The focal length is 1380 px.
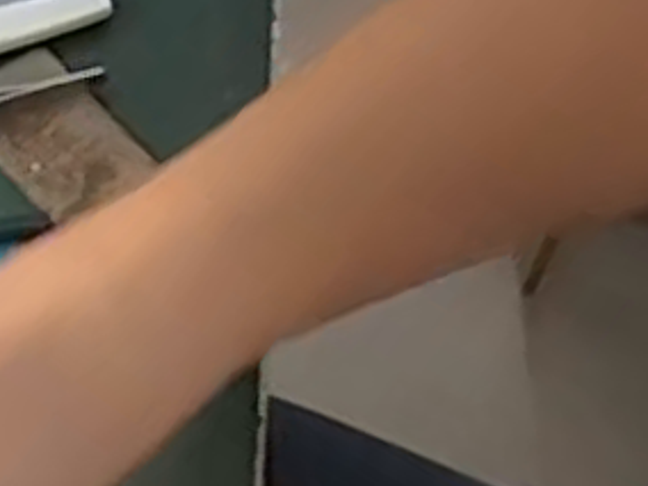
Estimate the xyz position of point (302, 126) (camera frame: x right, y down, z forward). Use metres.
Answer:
(-0.004, -0.023, 0.267)

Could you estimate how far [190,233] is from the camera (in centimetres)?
25.0

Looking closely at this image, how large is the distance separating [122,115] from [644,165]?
0.507 feet

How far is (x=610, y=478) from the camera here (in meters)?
1.107

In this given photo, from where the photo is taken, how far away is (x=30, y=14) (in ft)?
1.342

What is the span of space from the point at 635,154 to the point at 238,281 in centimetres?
12.2

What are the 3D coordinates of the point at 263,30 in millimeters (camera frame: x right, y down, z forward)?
(-19, -67, 429)

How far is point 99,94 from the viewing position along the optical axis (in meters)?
0.406

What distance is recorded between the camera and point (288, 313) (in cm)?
26.6

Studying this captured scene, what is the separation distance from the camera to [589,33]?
30.3cm

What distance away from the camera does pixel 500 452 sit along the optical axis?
3.637 feet

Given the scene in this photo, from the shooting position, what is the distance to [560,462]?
3.624 feet

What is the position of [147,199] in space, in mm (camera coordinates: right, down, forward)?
(-33, -8, 255)

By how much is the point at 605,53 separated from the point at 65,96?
16.8cm

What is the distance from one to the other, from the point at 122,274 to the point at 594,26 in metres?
0.125

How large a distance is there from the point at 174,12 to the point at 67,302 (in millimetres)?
214

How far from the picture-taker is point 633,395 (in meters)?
1.052

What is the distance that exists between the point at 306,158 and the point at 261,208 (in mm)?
14
